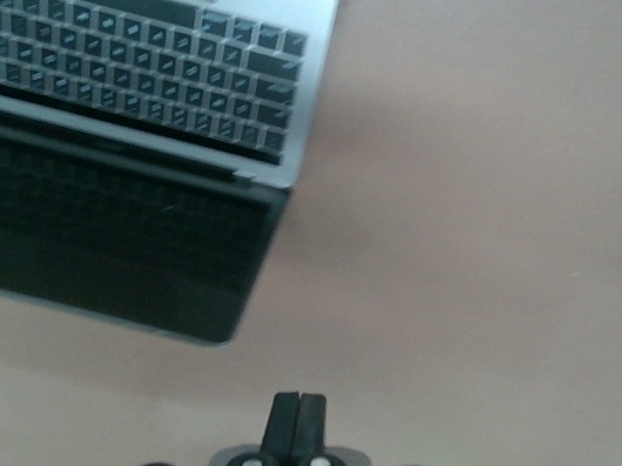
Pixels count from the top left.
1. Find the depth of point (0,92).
about 16.8 inches
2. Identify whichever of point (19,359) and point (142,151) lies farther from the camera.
point (19,359)
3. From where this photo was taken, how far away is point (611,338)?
about 18.6 inches
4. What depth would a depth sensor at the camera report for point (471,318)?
about 18.8 inches
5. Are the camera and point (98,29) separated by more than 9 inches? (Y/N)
Y
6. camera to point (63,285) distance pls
about 10.5 inches
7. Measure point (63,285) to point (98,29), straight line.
about 8.8 inches
